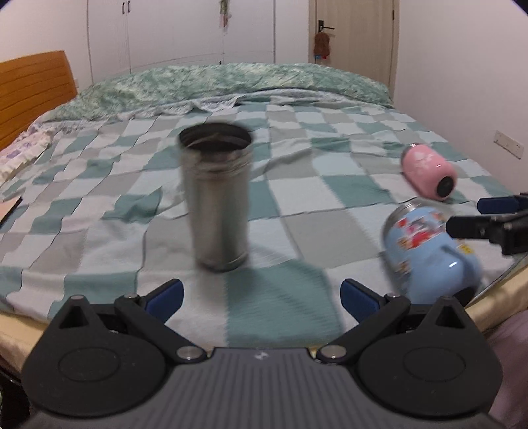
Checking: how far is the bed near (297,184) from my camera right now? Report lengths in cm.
Approximately 41.7 centimeters.

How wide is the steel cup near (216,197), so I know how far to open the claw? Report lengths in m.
I'd put it at 0.058 meters.

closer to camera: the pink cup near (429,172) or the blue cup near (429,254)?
The blue cup, I think.

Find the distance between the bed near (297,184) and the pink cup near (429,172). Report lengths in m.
Straight line: 0.244 meters.

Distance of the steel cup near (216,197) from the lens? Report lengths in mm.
200 millimeters.

